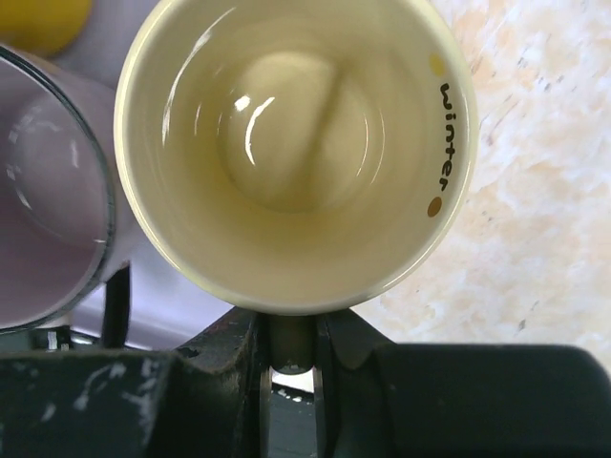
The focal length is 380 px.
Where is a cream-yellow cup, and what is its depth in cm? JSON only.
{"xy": [296, 137], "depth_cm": 13.4}
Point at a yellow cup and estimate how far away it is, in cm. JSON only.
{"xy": [39, 28], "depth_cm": 14.7}
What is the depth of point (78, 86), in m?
0.115
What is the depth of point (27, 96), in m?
0.166
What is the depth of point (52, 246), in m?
0.174
